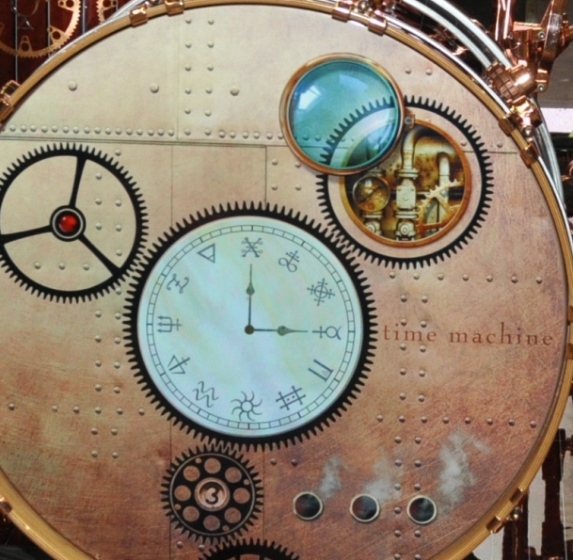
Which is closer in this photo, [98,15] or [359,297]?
[359,297]

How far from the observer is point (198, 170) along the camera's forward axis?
237 cm

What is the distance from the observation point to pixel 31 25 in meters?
3.15

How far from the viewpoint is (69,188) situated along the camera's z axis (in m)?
2.39

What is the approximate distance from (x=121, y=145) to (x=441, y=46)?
0.51 m

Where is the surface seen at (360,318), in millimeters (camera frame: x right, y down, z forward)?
(115, 60, 2389)

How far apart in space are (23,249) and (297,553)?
654 millimetres

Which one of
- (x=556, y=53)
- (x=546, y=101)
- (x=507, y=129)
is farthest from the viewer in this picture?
(x=546, y=101)

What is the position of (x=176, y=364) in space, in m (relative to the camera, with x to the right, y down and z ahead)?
(-0.17, 0.13, 2.43)

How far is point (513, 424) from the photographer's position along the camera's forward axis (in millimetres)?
2393

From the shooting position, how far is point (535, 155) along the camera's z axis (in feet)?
7.50

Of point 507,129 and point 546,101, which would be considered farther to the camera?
point 546,101

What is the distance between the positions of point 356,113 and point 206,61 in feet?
0.79

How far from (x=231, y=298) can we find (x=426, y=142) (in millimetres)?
390

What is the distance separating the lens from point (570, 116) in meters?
6.20

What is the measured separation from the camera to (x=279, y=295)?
240 centimetres

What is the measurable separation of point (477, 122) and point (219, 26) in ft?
1.35

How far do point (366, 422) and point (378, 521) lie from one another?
0.54ft

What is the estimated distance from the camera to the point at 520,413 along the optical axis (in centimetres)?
239

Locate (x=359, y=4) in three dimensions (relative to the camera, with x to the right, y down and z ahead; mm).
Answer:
(108, -407, 2269)

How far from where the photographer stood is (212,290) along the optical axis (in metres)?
2.41

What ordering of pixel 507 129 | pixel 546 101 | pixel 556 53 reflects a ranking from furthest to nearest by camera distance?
1. pixel 546 101
2. pixel 556 53
3. pixel 507 129

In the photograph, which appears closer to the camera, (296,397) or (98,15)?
(296,397)
